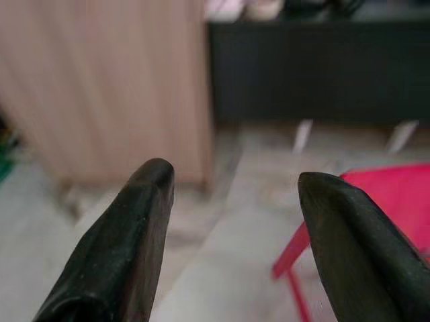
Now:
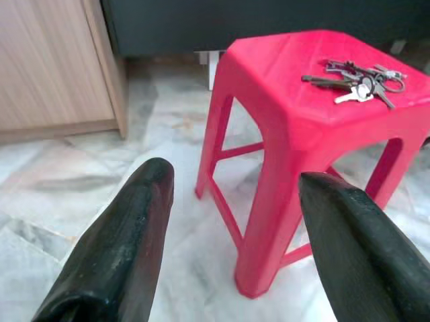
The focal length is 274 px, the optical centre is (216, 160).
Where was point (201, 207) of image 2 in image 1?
[276, 289]
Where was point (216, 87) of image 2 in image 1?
hidden
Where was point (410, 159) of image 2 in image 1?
out of view
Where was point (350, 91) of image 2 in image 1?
out of view
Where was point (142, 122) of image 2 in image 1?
[226, 177]
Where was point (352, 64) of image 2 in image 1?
out of view
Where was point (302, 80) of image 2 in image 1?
hidden
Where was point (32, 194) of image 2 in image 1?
hidden
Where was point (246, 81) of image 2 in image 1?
hidden
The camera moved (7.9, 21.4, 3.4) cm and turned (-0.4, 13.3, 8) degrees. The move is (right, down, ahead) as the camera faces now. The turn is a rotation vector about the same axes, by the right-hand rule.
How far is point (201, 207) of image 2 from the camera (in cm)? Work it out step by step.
Same point in image 1: (276, 289)
Lens distortion: small
With the camera's turn undone = (276, 289) rotated by (0.4, -13.3, -8) degrees = (228, 278)
Shift in y = 278 - 207 = 71 px
Pixels from centre = 278 - 160 = 118 px
Depth = (focal length * move down - pixels from centre * move ahead) / shift = (274 * 21.4 - 118 * 3.4) / 71 = (5863.6 - 401.2) / 71 = 5462.4 / 71 = 76.9 cm
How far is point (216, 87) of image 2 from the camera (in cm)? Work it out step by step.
Same point in image 1: hidden, so can't triangulate
Depth: about 52.5 cm
